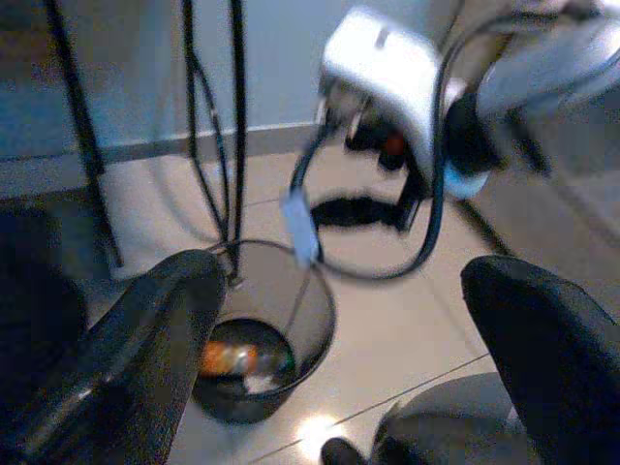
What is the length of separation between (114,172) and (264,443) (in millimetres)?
653

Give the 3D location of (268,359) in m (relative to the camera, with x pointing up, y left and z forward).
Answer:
(-0.247, 0.089, 0.757)

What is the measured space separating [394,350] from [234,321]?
0.347m

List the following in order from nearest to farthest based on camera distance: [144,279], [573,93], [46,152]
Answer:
1. [144,279]
2. [573,93]
3. [46,152]

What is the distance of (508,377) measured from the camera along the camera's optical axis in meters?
0.084

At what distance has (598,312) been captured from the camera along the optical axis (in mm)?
67

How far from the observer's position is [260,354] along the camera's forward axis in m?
0.758

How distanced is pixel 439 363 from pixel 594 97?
780 millimetres

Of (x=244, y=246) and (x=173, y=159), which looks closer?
(x=244, y=246)

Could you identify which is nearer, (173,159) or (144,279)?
(144,279)

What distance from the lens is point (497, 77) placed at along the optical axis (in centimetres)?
19.9

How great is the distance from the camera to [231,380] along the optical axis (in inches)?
28.71

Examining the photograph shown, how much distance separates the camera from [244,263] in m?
0.683

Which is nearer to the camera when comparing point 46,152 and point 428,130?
point 428,130

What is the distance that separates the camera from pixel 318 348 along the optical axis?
0.615 metres

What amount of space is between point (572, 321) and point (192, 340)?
7.1cm

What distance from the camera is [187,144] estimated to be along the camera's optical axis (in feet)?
3.161

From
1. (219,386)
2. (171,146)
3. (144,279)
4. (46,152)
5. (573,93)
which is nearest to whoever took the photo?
(144,279)

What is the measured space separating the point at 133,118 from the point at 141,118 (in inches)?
0.71

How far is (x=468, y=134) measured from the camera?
0.681 feet

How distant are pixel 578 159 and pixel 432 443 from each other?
0.247 m

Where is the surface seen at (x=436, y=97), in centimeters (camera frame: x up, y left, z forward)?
(6.8, -6.2, 19.9)

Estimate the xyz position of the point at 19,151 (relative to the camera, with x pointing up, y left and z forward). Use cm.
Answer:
(11.1, 40.8, 53.8)
